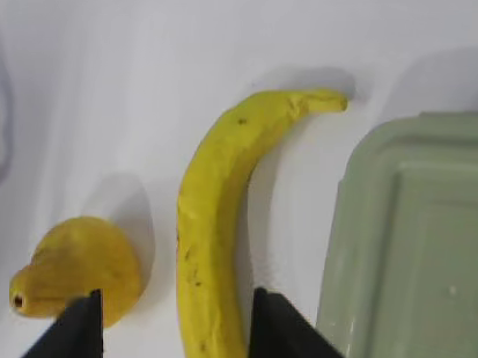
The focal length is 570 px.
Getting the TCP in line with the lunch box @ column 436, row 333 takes 105 millimetres right and 63 millimetres down.
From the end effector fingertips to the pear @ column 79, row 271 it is 231 millimetres.
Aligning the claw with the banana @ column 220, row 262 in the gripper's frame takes 30 millimetres right and 86 millimetres down.
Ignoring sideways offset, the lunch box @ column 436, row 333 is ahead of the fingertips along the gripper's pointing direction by 82 millimetres.
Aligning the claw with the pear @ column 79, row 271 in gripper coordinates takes 53 millimetres left and 102 millimetres down.
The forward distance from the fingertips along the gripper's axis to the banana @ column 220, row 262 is 180 millimetres.
